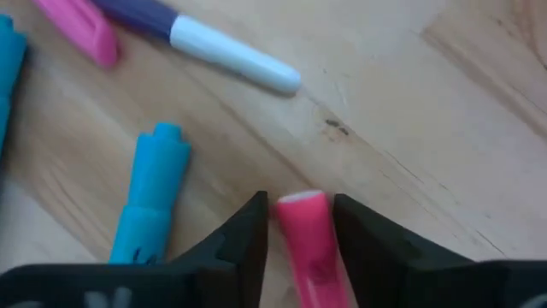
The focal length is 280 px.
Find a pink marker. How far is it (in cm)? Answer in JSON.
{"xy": [309, 244], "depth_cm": 9.3}
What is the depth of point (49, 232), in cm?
10.1
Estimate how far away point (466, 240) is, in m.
0.109
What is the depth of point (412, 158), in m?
0.108
